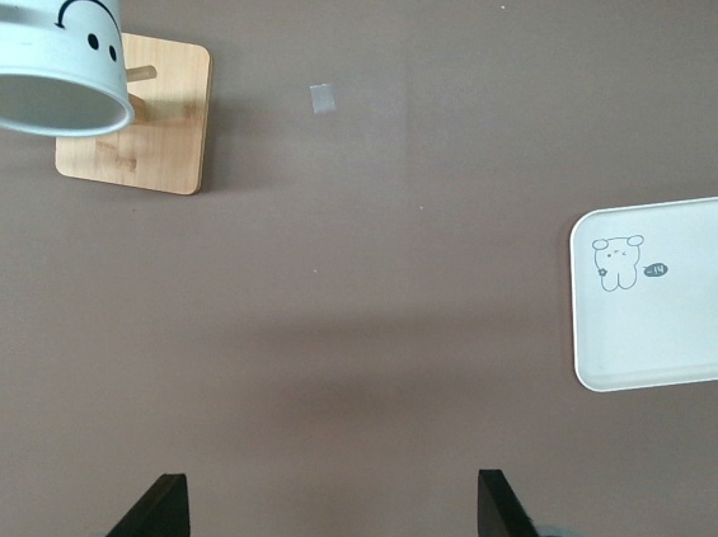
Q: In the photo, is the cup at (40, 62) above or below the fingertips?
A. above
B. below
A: A. above
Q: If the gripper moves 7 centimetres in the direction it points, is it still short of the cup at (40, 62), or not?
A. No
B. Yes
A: B. Yes
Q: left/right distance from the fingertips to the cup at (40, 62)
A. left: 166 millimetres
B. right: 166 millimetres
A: A. left: 166 millimetres
